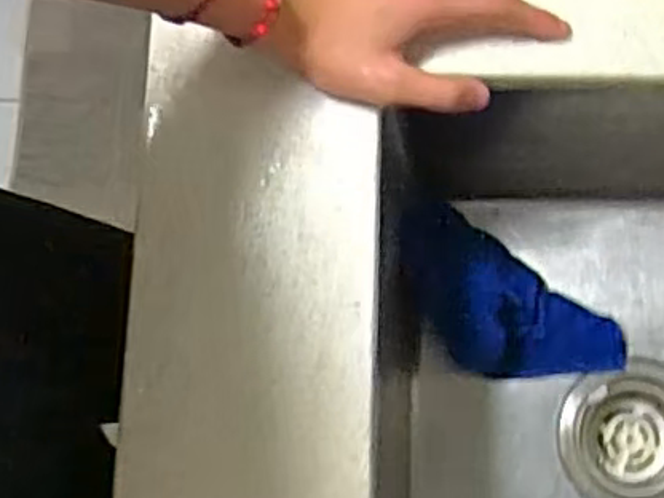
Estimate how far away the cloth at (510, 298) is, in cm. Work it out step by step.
Edge pixels: (403, 212), (624, 368)
Real size ~ 19.3 cm
Size in the image = sqrt((624 - 403)**2 + (368 - 212)**2) = 271 px
Focal length ~ 950 px
Depth = focal length * real size / size in the image = 950 * 19.3 / 271 = 67.7 cm
